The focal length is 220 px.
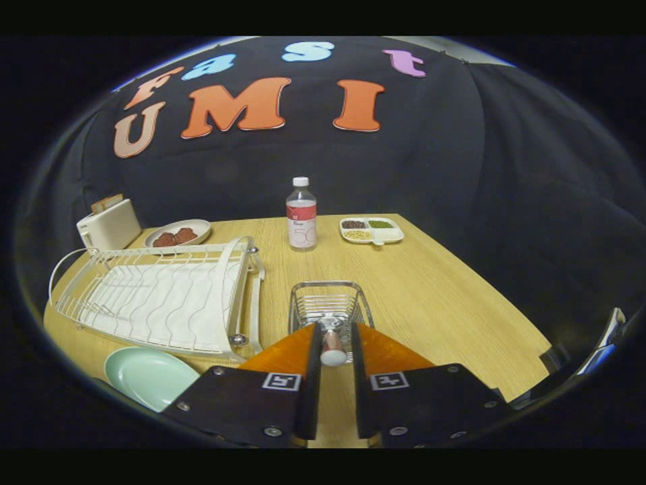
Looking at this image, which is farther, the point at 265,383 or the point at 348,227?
the point at 348,227

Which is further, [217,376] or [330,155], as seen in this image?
[330,155]

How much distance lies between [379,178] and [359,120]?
236 mm

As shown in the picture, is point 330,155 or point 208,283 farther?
point 330,155

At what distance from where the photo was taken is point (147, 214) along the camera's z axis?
0.663 meters

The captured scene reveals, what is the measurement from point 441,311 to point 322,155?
1.961 feet

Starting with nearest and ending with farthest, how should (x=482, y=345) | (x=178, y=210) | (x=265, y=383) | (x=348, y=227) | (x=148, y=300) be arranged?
(x=265, y=383)
(x=482, y=345)
(x=148, y=300)
(x=348, y=227)
(x=178, y=210)

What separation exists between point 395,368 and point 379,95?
797 millimetres

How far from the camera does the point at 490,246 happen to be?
66.7cm

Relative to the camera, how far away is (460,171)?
2.149 ft

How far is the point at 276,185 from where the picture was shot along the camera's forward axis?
68.5cm

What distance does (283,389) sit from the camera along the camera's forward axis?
6.3cm

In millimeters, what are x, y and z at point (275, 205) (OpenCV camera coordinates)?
(-159, -142, 719)

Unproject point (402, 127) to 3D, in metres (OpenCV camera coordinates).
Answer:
(0.262, -0.449, 0.616)

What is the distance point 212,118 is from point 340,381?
0.815m

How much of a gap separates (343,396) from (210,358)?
172 millimetres

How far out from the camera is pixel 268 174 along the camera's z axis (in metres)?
0.665

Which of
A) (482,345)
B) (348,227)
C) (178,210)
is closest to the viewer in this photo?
(482,345)

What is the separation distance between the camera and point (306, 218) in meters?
0.428

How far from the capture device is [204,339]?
0.240 metres

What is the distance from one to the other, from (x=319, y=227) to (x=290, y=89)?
0.518 m

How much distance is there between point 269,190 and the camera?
0.691 m

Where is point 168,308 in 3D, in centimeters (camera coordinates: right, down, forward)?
(-25.6, 12.1, 28.2)
